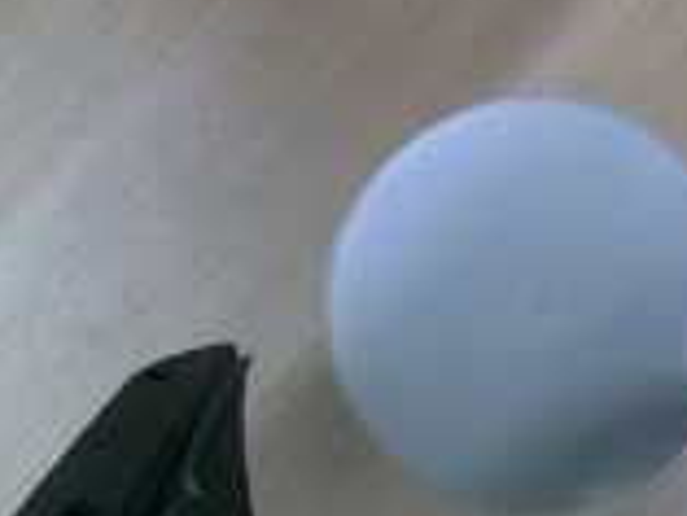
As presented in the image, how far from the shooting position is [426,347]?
0.090m

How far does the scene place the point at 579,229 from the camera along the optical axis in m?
0.090

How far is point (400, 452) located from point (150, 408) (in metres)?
0.024

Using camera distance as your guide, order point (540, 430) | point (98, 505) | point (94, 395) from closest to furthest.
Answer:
point (98, 505), point (540, 430), point (94, 395)

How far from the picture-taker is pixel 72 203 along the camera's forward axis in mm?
142

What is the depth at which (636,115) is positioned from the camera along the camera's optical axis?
145 millimetres

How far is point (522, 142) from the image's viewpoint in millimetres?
90

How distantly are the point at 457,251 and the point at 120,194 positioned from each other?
68mm

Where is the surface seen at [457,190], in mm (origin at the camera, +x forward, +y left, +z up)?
(90, -11, 6)

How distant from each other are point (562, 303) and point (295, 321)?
60 millimetres

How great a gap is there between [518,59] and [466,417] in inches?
2.86

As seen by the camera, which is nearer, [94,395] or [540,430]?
[540,430]

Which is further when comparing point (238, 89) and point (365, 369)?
point (238, 89)

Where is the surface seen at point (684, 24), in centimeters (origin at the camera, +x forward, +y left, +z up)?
(14.6, -5.3, 3.6)

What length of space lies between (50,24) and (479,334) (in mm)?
86

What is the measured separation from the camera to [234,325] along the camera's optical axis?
14.3 centimetres

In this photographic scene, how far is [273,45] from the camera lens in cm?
14.3

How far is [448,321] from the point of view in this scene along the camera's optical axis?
0.090 metres

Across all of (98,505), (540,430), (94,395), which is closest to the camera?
(98,505)

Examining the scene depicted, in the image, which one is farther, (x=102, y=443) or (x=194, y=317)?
(x=194, y=317)

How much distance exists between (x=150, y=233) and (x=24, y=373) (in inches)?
1.09

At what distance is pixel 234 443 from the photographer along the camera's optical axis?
97 mm

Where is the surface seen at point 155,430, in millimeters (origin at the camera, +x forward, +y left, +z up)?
(82, 16, -15)
